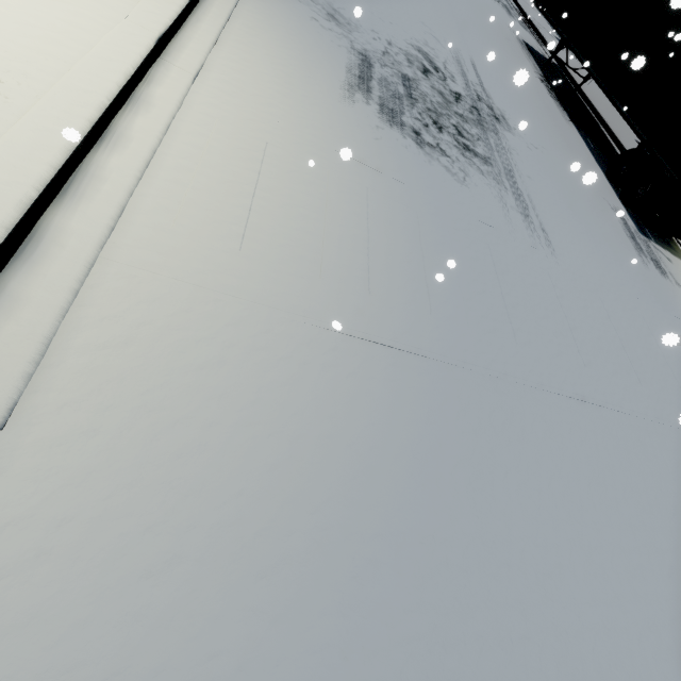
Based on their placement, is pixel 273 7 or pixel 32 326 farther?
pixel 273 7

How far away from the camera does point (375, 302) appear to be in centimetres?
368

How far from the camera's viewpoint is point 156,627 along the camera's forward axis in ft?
5.91

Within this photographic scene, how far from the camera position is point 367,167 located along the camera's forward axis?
4.95 meters

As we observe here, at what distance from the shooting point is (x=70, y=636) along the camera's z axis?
1658mm

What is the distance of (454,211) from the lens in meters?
5.50

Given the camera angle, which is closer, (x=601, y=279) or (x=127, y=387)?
(x=127, y=387)

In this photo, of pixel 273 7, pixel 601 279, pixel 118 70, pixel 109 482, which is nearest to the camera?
pixel 109 482

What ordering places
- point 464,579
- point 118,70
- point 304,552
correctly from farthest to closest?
1. point 118,70
2. point 464,579
3. point 304,552

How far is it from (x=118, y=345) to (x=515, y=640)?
368cm

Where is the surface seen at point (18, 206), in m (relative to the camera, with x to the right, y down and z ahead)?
(-2.09, -0.87, 2.21)

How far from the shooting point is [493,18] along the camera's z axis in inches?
474

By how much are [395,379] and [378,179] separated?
10.3 ft

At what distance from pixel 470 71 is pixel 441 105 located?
4175 mm

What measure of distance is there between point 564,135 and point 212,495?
1505cm

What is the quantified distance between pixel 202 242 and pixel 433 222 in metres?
3.38

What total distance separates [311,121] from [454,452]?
4731 millimetres

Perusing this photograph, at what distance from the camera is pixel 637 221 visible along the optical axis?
10.5 metres

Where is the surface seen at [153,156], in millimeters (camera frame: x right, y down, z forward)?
(-1800, -1769, 3281)

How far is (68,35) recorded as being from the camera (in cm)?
317

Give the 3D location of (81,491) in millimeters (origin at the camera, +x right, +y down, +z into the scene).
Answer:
(-1465, 851, 1925)

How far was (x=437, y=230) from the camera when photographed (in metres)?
4.96

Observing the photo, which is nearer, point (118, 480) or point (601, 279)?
point (118, 480)
